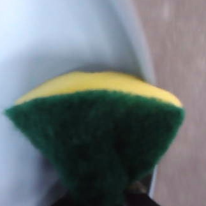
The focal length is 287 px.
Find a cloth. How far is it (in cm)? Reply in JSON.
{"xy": [96, 137], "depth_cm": 8.9}
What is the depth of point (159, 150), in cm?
9.9
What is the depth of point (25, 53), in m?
0.174
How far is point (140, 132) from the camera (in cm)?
9.3
